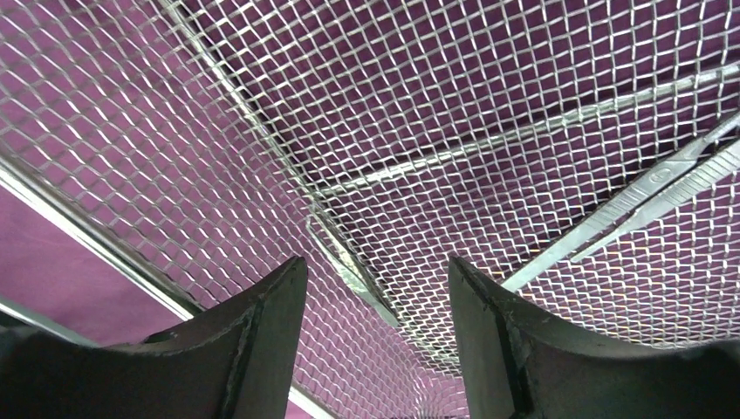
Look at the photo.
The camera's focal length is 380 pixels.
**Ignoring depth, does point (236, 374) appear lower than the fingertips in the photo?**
Yes.

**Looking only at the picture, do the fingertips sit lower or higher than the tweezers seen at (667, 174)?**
Lower.

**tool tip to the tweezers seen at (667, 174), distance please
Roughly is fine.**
Approximately 11 cm.

